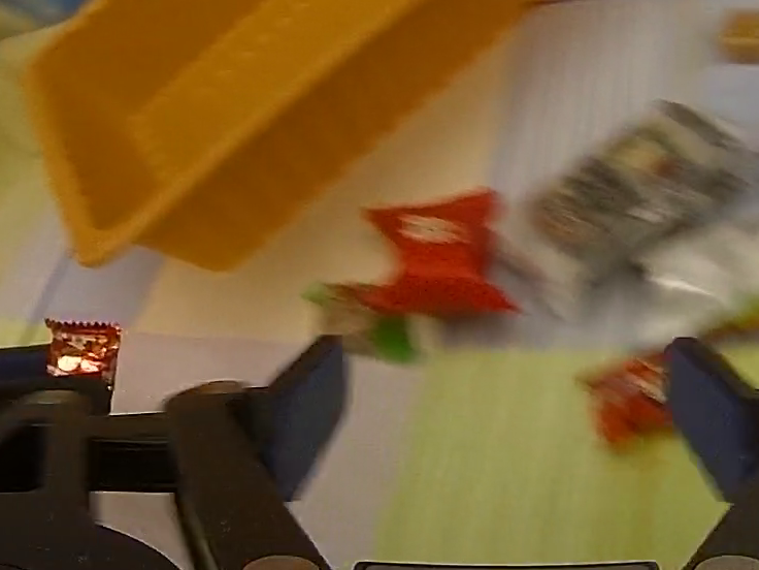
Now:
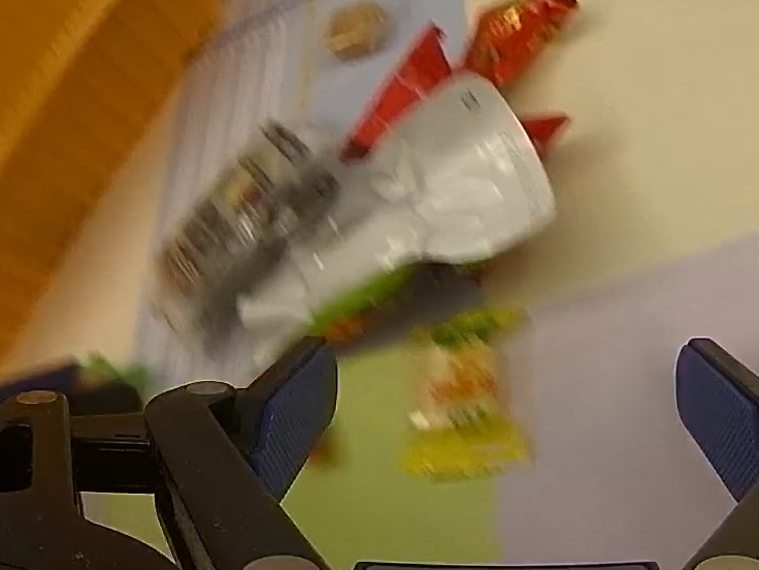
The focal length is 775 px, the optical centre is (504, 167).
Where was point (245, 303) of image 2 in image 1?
[655, 272]
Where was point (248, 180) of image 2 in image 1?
[658, 152]
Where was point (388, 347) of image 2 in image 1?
out of view
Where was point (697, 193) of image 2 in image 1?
out of view
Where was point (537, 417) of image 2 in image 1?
out of view
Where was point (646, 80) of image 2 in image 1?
out of view
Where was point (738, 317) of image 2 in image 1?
out of view
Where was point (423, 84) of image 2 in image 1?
out of view
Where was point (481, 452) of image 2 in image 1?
out of view
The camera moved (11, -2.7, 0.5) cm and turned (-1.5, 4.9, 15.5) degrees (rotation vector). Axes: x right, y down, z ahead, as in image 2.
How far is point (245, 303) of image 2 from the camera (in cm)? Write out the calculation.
Match in image 1: (655, 272)
Lens distortion: too large to triangulate
Depth by eye ≈ 22.4 cm
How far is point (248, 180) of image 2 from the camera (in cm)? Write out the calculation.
Match in image 1: (658, 152)
Lens distortion: too large to triangulate
Depth by eye ≈ 24.6 cm
